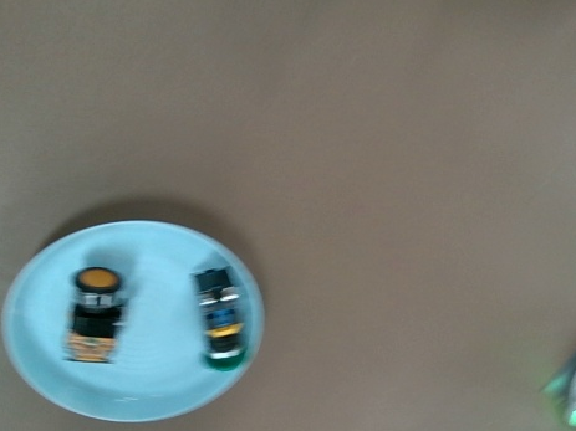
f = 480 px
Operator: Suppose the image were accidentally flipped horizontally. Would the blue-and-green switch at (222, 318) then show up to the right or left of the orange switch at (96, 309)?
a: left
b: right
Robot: a
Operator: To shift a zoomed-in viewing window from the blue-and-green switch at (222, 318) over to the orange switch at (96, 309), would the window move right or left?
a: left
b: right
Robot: a
